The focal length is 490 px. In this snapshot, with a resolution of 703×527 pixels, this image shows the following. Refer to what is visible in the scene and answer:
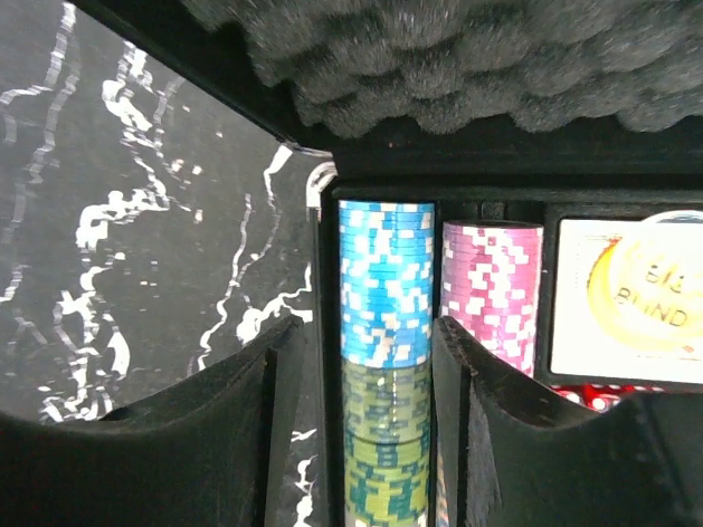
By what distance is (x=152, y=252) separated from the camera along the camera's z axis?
27.5 cm

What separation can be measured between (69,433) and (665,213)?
0.640ft

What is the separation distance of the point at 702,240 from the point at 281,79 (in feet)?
0.533

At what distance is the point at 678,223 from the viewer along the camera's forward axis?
173 millimetres

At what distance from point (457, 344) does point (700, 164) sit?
0.396 ft

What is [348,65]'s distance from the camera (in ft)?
0.454

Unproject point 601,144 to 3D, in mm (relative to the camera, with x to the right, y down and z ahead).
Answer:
(88, -42, 164)

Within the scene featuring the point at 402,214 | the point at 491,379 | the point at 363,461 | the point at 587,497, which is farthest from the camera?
the point at 363,461

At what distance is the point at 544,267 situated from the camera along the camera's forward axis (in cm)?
19.3

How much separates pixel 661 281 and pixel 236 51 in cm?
17.1

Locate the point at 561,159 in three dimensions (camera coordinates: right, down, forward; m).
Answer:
(0.076, -0.038, 0.170)

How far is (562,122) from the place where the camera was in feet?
0.528

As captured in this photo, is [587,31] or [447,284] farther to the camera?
[447,284]

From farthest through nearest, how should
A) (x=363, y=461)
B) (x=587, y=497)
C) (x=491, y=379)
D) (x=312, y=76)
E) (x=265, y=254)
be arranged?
1. (x=265, y=254)
2. (x=363, y=461)
3. (x=312, y=76)
4. (x=491, y=379)
5. (x=587, y=497)

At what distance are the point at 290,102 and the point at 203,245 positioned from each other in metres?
0.124

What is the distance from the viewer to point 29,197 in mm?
291

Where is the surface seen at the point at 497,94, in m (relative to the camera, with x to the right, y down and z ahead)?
(0.047, -0.054, 0.152)

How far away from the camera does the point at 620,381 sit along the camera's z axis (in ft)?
0.627

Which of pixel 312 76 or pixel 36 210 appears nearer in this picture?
pixel 312 76

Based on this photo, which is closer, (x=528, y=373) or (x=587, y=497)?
(x=587, y=497)

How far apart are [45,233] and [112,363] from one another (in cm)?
8.4

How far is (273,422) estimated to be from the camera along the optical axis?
108mm

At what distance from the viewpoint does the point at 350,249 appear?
0.194 meters
